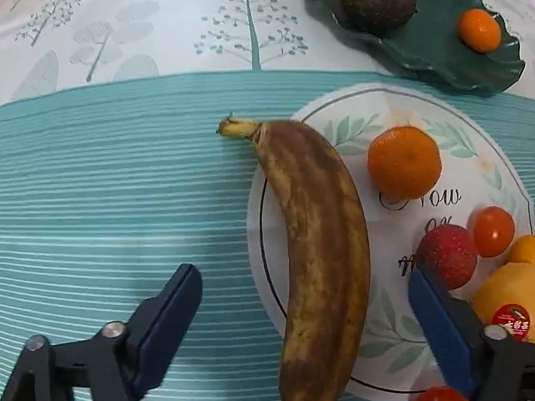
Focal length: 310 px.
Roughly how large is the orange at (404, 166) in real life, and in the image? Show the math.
True size ≈ 3.8 cm
Edge pixels: (397, 126), (410, 199)
Apparent size = √((410 − 397)² + (199 − 126)²) = 74 px
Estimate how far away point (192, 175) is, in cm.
15.7
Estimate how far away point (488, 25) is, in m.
0.22
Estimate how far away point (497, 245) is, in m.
0.15
